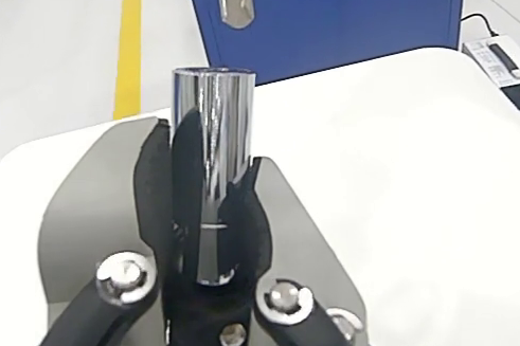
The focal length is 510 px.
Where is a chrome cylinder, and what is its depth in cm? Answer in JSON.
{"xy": [212, 102], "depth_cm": 11.9}
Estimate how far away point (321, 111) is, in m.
0.58
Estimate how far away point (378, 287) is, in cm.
40.3
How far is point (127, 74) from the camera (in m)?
1.97
